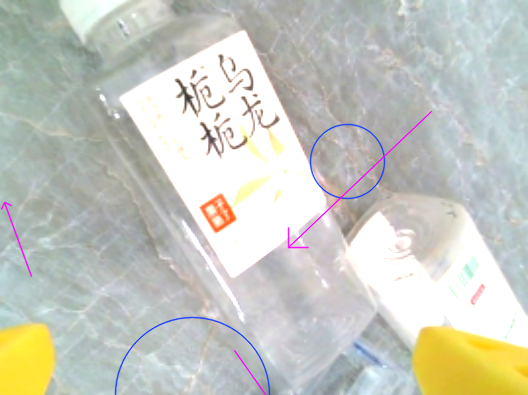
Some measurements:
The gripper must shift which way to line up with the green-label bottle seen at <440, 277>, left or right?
Easy: right.

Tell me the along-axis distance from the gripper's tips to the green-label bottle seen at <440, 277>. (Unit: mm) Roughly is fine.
The green-label bottle seen at <440, 277>: 69 millimetres.

